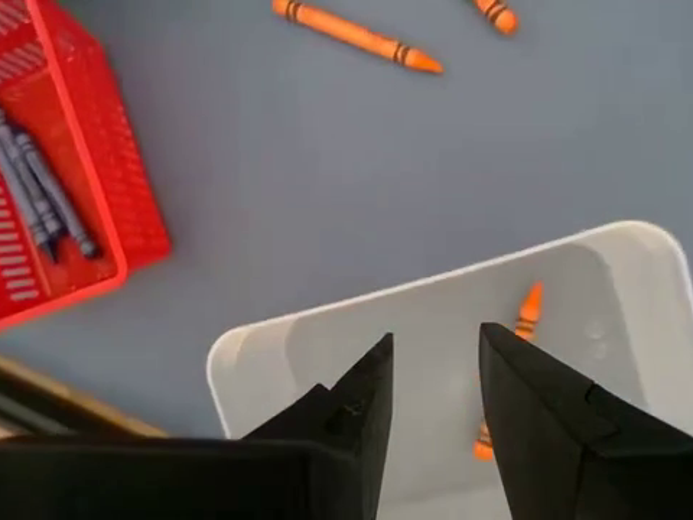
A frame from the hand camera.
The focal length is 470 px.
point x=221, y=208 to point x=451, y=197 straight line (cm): 12.6
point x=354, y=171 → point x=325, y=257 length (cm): 4.8
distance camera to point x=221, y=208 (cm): 26.5
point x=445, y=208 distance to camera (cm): 23.5
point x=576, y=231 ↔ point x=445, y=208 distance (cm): 6.5
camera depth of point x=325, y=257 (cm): 25.2
